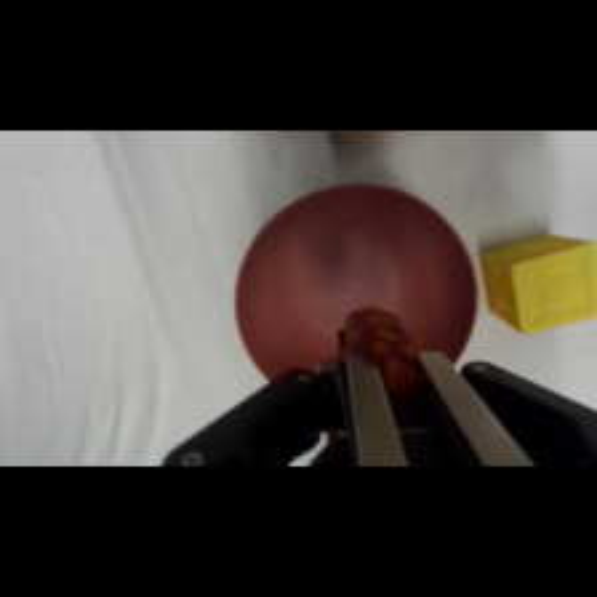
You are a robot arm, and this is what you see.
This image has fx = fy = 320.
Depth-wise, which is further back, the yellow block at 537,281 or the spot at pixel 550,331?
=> the spot at pixel 550,331
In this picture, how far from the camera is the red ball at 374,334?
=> 12.6 centimeters
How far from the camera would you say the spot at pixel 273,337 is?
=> 26.7 centimeters
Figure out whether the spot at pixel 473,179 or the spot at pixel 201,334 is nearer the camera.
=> the spot at pixel 473,179
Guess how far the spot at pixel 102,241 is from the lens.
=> 29.4 centimeters
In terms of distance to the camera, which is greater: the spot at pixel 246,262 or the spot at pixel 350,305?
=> the spot at pixel 350,305
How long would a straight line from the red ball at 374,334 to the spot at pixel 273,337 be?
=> 15.1 centimeters
